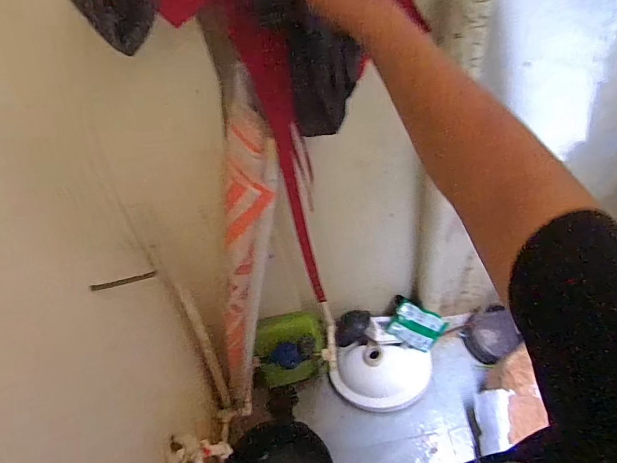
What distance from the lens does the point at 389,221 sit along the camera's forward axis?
1.43m

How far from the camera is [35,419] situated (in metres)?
0.70

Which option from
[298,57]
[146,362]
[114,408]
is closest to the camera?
[298,57]

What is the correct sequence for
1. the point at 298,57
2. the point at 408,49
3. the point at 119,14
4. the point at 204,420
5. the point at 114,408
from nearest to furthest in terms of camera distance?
1. the point at 408,49
2. the point at 119,14
3. the point at 298,57
4. the point at 114,408
5. the point at 204,420

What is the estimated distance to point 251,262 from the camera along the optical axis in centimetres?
97.8

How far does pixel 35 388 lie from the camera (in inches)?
28.16

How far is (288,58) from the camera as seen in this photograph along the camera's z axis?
690 mm

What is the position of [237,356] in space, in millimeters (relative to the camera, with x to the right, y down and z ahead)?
(-215, 387, 1217)

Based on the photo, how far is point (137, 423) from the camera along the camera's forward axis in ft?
3.14

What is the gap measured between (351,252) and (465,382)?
26.92 inches

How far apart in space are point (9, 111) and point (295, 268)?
0.89m

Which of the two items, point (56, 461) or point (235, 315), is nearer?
point (56, 461)

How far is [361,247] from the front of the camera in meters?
1.56

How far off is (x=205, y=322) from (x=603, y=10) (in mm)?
1221

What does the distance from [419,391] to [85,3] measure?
1.53m

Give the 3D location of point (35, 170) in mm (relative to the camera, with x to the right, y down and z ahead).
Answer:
(-489, -110, 731)

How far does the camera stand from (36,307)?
0.74 meters

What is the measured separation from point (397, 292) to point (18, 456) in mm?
1223

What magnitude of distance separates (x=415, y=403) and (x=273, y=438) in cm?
58.2

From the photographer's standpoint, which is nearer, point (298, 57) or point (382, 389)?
point (298, 57)

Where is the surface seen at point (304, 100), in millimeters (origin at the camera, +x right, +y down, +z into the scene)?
(-5, -248, 734)

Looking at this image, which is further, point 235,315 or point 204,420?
point 204,420

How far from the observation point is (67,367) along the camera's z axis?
781mm
